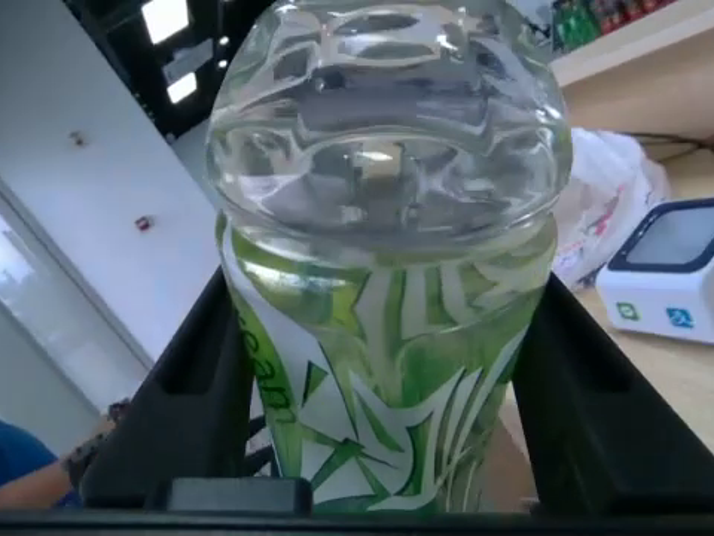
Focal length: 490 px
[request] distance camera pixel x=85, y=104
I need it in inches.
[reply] Estimated at 126.8in.
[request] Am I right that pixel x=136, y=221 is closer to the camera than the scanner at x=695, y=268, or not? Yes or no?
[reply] No
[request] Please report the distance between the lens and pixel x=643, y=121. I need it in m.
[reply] Estimated at 0.773m.
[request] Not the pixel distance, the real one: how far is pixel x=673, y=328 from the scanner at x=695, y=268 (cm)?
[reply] 5.4cm
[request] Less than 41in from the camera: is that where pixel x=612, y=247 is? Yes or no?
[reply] Yes
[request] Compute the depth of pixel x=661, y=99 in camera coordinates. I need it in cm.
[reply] It's 72.2cm away.
